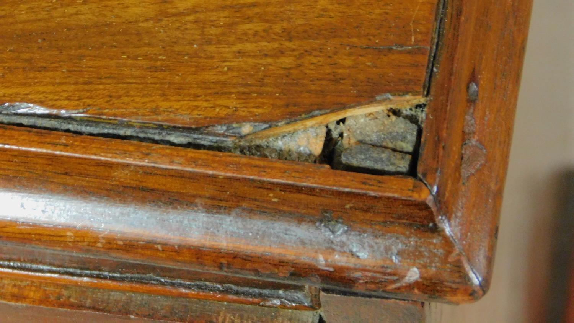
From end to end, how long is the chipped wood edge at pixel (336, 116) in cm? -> 6.4 centimeters.
